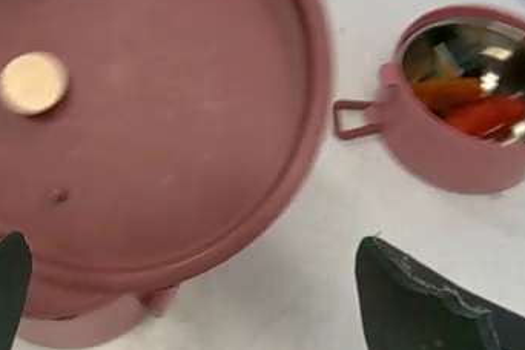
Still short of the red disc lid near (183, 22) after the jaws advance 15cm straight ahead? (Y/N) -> N
